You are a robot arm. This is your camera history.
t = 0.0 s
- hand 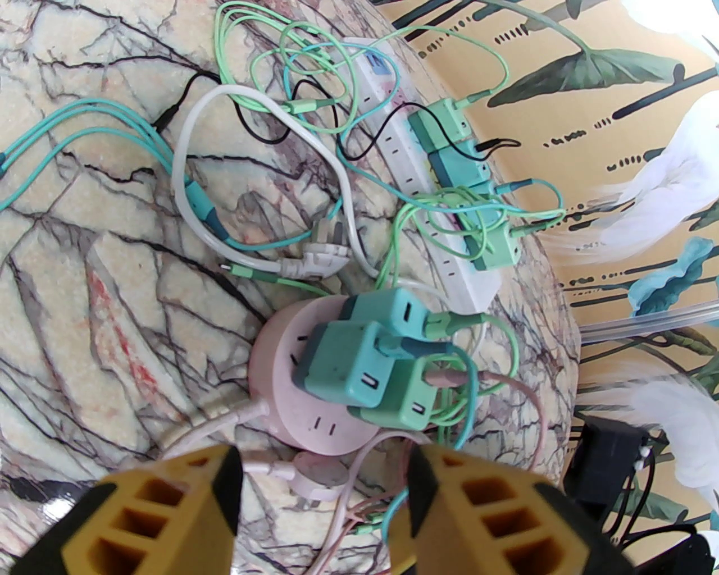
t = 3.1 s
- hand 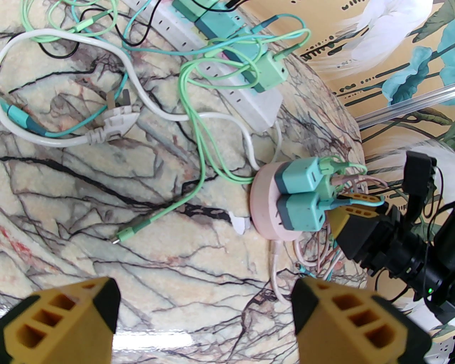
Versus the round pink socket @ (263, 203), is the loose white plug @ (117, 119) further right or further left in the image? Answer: left
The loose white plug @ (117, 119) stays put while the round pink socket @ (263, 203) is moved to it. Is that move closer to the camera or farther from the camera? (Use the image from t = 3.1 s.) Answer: closer
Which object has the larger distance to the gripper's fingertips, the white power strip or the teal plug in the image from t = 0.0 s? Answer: the white power strip
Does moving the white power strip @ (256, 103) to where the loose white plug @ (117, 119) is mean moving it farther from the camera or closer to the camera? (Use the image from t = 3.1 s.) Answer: closer
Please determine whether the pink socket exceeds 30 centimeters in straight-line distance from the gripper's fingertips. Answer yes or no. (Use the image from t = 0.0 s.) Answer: no
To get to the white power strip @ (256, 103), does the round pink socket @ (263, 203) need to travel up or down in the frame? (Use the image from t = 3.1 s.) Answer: up
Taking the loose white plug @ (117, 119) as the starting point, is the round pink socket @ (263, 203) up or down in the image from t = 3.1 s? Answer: down
